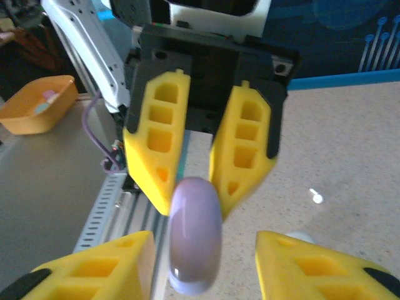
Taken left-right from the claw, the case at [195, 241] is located 0.3 centimeters left.
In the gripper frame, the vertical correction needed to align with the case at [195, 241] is 0.7 centimeters up.
